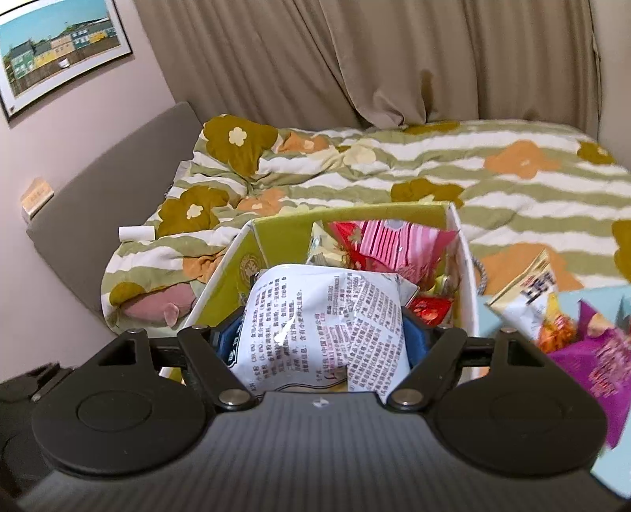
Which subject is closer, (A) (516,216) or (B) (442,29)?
(A) (516,216)

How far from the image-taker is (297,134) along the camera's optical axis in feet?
3.821

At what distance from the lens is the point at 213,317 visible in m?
0.293

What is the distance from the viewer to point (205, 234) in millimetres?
846

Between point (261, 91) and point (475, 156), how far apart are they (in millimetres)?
1027

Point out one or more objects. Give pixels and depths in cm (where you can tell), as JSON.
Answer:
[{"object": "white printed snack packet", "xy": [323, 327]}, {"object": "box", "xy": [465, 268], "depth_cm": 23.3}, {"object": "purple packet", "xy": [592, 366]}, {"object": "cream-and-orange packet", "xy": [536, 295], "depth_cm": 22.9}, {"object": "floral striped duvet", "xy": [434, 173], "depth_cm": 85.5}]

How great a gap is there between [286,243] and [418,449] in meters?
0.334

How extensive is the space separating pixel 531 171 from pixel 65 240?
159.1 centimetres

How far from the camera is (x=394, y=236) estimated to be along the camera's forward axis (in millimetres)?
271

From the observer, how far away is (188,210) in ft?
3.246

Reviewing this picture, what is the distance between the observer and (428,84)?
39.44 inches

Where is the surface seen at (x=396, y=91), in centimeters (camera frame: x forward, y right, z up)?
(108.0, 32.3, 65.9)

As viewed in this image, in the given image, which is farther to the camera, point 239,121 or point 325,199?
point 239,121

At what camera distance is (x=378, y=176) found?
93.7cm

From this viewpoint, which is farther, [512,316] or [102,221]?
[102,221]

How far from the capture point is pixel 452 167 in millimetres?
851

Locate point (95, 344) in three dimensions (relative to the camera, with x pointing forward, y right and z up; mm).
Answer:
(938, -953, -411)

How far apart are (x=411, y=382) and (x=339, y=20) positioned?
1214 millimetres
